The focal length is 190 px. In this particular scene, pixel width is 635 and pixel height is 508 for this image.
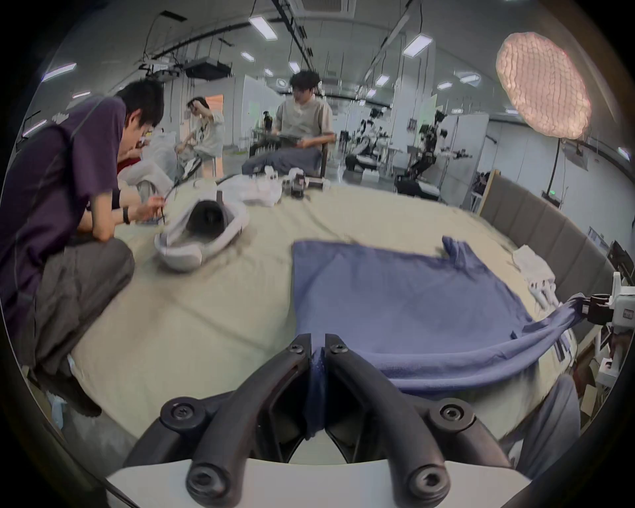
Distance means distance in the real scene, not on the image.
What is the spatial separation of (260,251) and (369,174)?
11.112 feet

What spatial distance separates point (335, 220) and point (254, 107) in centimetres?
721.3

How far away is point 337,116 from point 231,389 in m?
7.33

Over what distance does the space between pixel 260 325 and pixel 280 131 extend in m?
1.57

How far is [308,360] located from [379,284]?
0.33 metres

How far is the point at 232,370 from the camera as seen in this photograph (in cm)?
20.6

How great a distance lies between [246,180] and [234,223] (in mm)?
421

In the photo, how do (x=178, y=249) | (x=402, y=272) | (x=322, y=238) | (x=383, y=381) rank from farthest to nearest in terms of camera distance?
(x=322, y=238)
(x=402, y=272)
(x=178, y=249)
(x=383, y=381)

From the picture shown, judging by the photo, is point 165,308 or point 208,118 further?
point 208,118

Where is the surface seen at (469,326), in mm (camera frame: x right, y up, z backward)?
(323, -153, -295)

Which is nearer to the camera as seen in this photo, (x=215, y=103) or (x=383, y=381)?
(x=383, y=381)

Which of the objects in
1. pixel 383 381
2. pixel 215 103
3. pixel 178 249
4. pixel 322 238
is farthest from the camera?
pixel 215 103

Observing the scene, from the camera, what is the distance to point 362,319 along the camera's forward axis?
0.996 ft

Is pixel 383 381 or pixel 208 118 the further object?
pixel 208 118

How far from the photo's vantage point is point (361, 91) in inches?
186.38

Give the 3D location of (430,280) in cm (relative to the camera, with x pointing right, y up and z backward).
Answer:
(27.8, -6.3, -40.6)

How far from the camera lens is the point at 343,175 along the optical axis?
11.227 feet

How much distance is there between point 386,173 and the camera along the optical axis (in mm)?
3644

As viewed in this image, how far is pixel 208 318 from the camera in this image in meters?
0.27

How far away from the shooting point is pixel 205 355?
214 millimetres

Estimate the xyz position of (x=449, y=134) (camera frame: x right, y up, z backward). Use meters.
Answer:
(2.510, 2.299, -2.500)

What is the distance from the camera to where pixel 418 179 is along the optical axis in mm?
2457

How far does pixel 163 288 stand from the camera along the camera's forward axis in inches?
11.64
